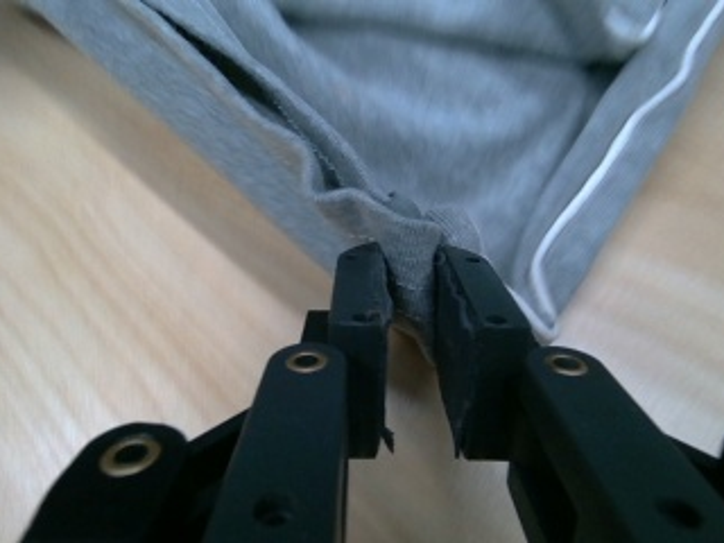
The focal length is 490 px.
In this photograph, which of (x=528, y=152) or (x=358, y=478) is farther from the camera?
(x=528, y=152)

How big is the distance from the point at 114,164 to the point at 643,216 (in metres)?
0.151

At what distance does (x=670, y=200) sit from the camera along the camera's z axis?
0.132 m

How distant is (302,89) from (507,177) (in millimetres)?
65

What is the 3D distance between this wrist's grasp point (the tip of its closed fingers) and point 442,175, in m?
0.036

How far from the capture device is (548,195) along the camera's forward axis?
119 millimetres

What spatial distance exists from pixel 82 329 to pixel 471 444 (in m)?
0.099

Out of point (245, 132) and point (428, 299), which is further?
point (245, 132)

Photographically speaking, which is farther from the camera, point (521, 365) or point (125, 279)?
point (125, 279)

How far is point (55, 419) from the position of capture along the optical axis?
0.368 feet

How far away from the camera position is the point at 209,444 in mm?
63

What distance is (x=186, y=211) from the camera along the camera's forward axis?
0.453ft

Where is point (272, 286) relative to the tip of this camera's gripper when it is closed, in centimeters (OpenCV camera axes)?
(-3.3, -0.3, 1.3)

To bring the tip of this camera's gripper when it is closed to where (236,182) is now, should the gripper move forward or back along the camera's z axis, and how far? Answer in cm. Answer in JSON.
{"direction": "forward", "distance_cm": 2.3}

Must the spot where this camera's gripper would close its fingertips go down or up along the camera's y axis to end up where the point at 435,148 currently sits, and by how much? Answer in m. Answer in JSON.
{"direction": "up", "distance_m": 0.039}

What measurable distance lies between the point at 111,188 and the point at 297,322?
0.234ft

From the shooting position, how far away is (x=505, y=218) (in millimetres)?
119

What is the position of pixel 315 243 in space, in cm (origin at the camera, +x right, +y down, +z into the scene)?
(-1.1, -0.7, 11.4)

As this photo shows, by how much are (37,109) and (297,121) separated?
106mm

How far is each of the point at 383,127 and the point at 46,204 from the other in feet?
0.325

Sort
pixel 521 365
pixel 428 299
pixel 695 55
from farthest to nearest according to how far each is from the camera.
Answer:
pixel 695 55 → pixel 428 299 → pixel 521 365

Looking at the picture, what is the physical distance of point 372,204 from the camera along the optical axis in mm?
99

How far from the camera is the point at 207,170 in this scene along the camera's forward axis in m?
0.145

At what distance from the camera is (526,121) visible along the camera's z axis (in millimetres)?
134

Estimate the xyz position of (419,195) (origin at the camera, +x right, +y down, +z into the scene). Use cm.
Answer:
(1.5, -1.9, 12.4)

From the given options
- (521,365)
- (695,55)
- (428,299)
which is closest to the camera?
(521,365)

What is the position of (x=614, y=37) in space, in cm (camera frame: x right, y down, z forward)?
(7.0, -6.5, 13.4)
